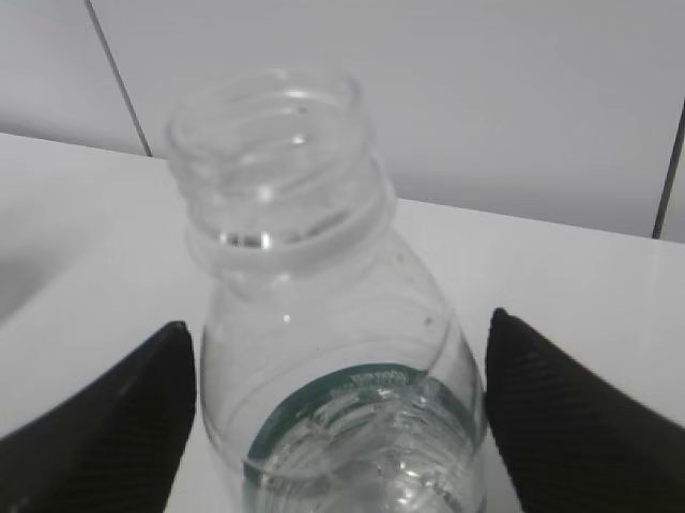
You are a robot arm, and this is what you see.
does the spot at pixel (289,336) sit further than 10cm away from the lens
Yes.
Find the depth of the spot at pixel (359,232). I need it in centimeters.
~33.4cm.
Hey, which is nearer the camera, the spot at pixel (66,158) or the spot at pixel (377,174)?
The spot at pixel (377,174).
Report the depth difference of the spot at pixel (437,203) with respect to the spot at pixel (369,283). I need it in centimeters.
~6.7cm.
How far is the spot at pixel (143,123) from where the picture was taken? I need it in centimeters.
~46.4cm.
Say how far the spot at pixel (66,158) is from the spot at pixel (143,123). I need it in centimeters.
~8.8cm.
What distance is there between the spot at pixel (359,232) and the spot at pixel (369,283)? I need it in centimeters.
~4.7cm.
